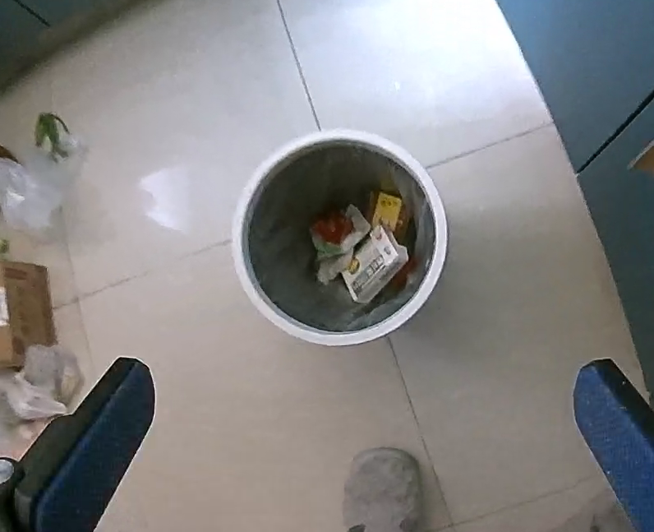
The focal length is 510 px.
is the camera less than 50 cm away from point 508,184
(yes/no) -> no
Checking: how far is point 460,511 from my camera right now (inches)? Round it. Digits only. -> 28
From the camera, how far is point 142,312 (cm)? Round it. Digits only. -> 86
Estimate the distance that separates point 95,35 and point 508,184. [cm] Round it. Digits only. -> 90
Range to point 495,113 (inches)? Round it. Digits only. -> 29
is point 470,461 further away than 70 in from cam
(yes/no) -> no
